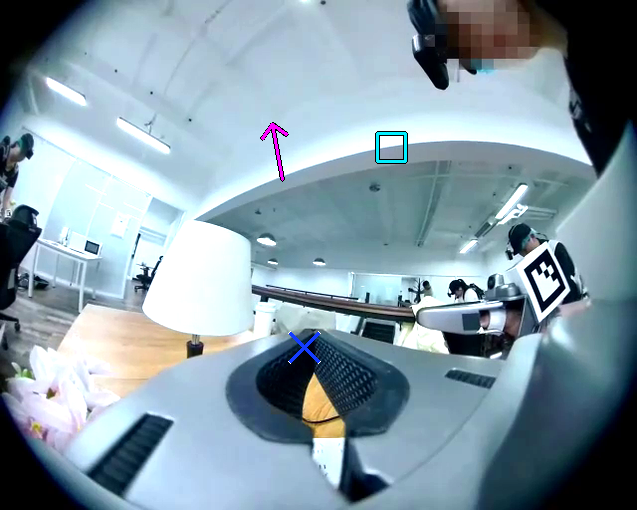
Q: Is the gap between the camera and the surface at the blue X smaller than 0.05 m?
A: no
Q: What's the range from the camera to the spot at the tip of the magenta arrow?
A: 2.00 m
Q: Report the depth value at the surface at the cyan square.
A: 0.94 m
